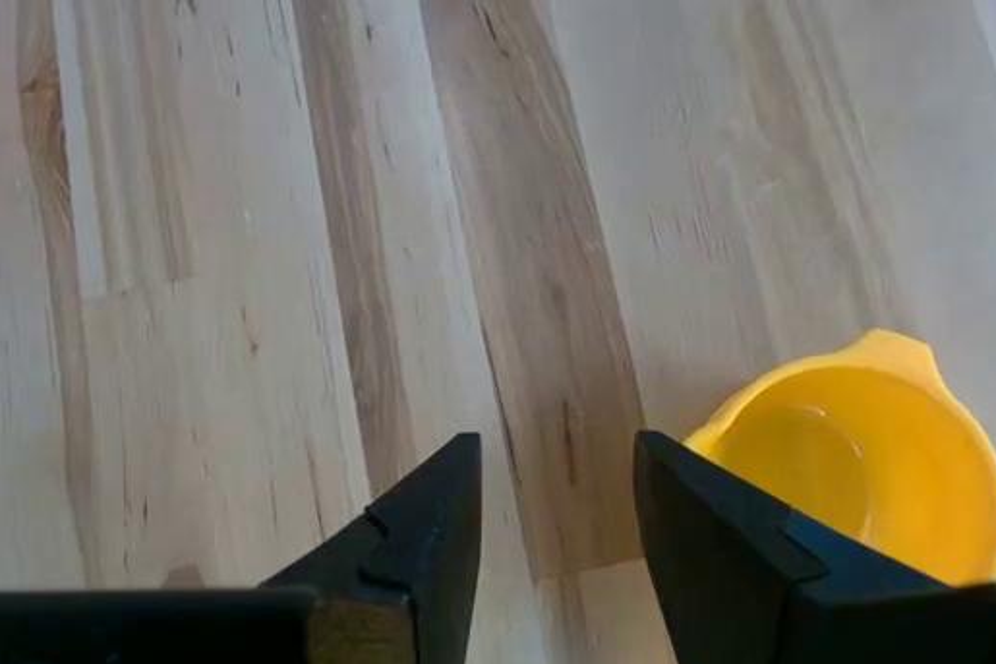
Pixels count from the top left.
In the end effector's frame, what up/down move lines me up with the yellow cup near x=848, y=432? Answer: Down 3.2 cm.
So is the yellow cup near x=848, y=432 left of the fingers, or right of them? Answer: Right.
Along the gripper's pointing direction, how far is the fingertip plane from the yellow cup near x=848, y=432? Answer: About 6.8 cm.
